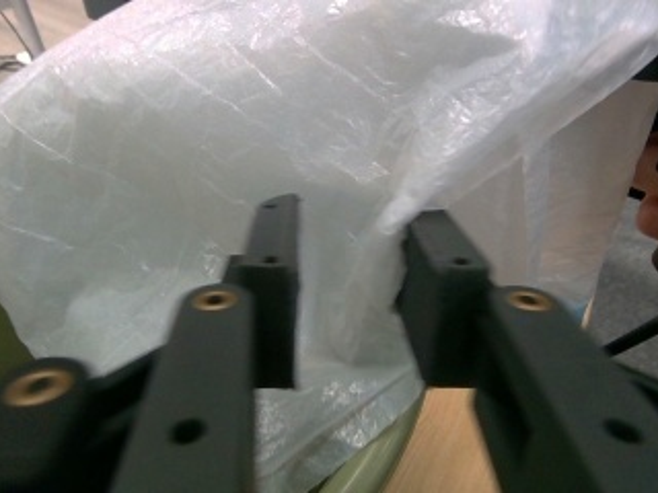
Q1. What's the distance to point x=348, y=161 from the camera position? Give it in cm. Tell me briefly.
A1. 12.3 cm.

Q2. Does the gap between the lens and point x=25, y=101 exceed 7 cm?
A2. Yes.

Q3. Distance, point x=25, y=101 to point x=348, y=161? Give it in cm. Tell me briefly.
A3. About 11.7 cm apart.

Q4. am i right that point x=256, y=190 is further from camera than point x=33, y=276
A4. No.

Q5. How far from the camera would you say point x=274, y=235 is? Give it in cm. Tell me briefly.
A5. 9.0 cm or so.

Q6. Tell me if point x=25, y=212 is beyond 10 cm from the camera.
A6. Yes.

